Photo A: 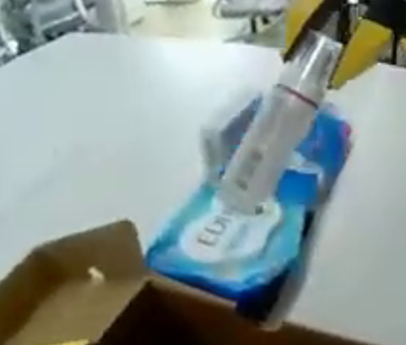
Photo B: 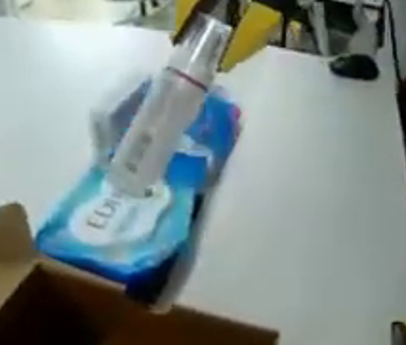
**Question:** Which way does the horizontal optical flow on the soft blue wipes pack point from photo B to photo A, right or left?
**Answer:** Right.

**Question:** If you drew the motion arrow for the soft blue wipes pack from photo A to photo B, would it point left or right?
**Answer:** Left.

